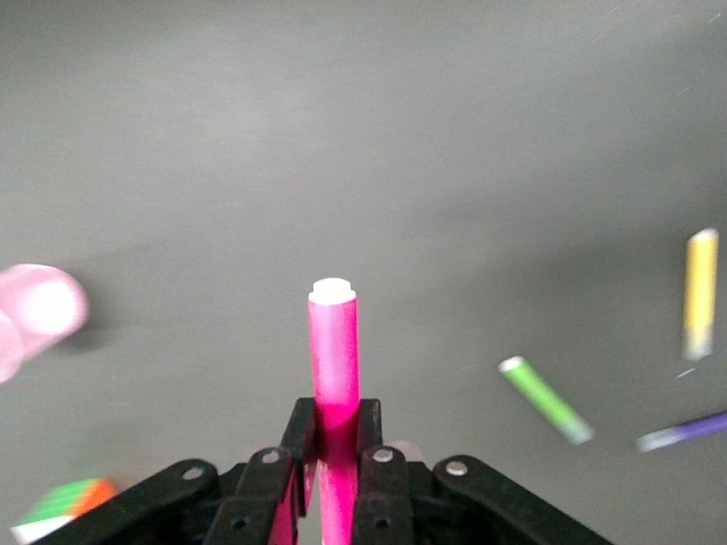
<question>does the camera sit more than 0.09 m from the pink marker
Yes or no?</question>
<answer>Yes.</answer>
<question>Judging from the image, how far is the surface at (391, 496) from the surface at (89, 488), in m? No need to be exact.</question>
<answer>0.58 m.</answer>
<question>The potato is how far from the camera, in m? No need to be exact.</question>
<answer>Can't see any potato.</answer>
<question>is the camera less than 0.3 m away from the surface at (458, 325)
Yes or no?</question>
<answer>No.</answer>
